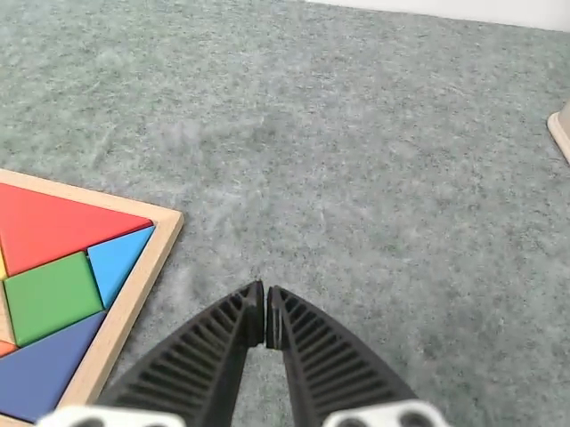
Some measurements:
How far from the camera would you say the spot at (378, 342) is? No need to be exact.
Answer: Approx. 20 cm
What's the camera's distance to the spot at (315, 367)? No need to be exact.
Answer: Approx. 9 cm
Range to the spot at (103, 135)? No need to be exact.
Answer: Approx. 27 cm
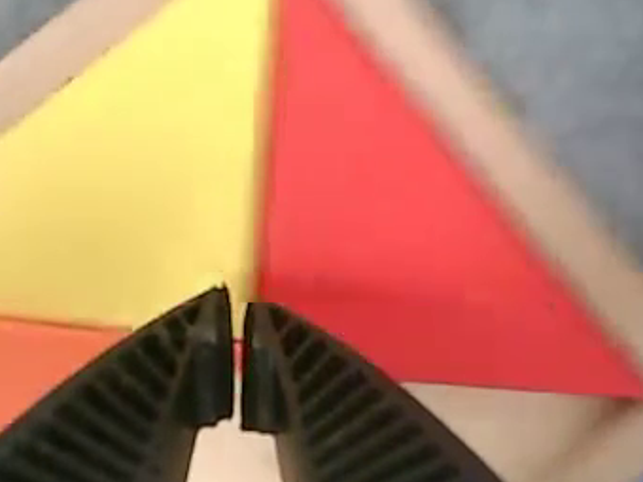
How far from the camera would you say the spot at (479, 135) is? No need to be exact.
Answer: Approx. 14 cm
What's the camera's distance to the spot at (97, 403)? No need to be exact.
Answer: Approx. 10 cm
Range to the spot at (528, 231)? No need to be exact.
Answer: Approx. 15 cm
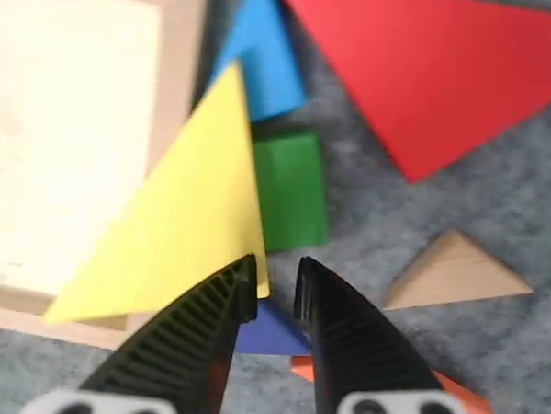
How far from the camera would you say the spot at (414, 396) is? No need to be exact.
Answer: Approx. 7 cm
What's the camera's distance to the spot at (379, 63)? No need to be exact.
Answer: Approx. 10 cm
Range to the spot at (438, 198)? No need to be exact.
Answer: Approx. 12 cm
